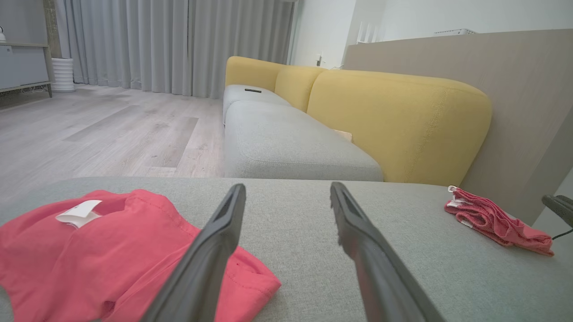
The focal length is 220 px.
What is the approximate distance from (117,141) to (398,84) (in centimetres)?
165.3

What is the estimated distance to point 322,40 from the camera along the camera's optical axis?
2.251m

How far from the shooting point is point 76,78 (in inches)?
114.69

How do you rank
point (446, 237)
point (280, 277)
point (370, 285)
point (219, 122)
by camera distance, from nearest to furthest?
point (370, 285) < point (280, 277) < point (446, 237) < point (219, 122)

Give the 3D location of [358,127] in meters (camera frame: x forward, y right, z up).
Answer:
(1.074, 0.352, 0.212)

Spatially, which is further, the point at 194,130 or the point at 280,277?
the point at 194,130

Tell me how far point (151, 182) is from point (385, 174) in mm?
802

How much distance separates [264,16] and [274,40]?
351mm

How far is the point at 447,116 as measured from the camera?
2.320ft

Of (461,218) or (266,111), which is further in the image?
(266,111)

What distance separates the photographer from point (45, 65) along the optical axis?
6.395 ft

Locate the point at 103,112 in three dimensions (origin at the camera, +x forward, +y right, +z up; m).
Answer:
(1.923, -1.653, 0.524)

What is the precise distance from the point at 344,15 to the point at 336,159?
5.591ft

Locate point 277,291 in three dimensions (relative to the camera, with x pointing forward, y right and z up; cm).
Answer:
(23.7, -1.0, -13.2)

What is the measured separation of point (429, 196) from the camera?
53.9 centimetres

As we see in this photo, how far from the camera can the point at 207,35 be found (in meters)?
3.116

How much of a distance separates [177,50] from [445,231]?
147.85 inches

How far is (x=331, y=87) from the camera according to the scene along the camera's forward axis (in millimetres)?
1374

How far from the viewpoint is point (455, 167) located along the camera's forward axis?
2.655 feet

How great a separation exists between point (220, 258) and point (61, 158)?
1.554 m

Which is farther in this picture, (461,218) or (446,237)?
(461,218)

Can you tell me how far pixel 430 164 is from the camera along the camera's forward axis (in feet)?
2.550

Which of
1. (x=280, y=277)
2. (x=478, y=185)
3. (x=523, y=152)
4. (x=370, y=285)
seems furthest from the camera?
(x=478, y=185)
